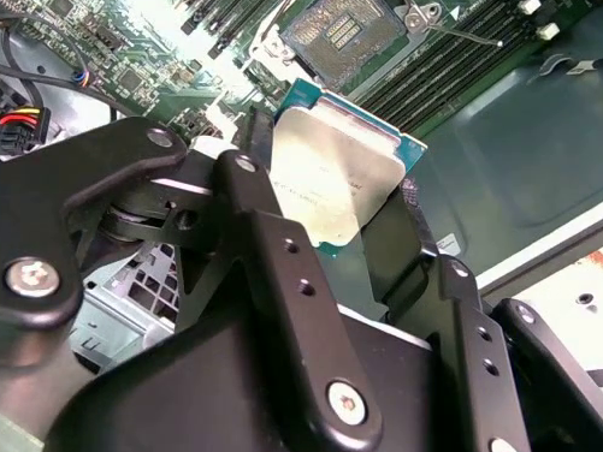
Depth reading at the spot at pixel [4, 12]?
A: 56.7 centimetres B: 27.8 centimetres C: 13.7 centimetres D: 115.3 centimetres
B

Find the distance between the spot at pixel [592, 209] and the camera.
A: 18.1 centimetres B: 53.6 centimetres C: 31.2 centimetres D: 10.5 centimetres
A

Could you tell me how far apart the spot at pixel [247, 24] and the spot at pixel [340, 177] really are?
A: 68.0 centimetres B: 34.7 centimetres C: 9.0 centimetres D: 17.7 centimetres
D

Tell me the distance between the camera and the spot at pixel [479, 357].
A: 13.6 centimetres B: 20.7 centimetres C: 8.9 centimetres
C

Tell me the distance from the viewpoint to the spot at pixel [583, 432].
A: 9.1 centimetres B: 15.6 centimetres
A

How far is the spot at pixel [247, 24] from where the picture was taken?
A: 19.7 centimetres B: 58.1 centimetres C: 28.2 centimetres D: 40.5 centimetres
C

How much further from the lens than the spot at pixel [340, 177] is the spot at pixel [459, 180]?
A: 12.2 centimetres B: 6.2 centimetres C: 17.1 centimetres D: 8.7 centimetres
A

